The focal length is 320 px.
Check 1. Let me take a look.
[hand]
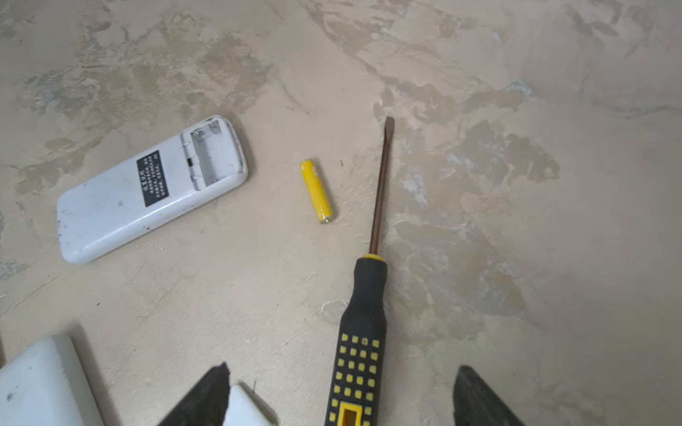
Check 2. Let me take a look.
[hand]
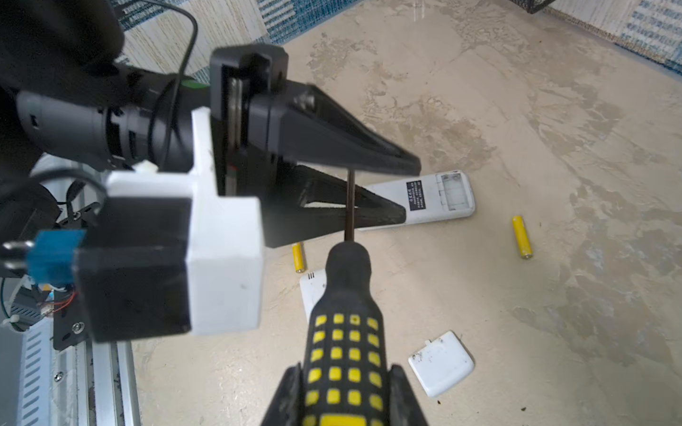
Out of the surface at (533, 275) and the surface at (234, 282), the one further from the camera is the surface at (533, 275).
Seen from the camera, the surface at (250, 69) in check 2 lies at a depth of 5.8 inches.
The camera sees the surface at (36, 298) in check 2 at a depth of 16.9 inches.
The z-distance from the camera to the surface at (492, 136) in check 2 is 15.8 inches.
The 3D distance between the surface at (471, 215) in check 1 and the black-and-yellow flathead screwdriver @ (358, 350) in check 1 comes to 4.1 inches.
